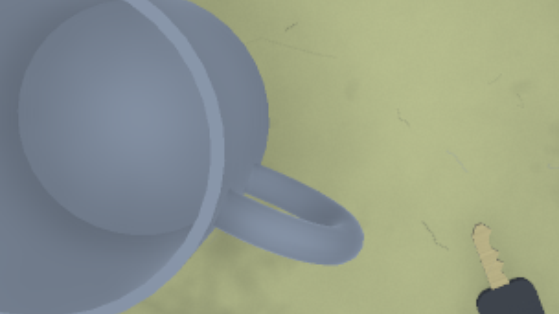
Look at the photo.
**How far off is the mug at pixel column 65, row 144 from whoever took this picture (centimeters)?**
26.8 centimeters.

**How far off is point column 385, row 78 from whoever took this picture (centimeters)?**
25.9 centimeters.

**How far off is point column 517, row 157 from whoever took this picture (centimeters)?**
25.8 centimeters.

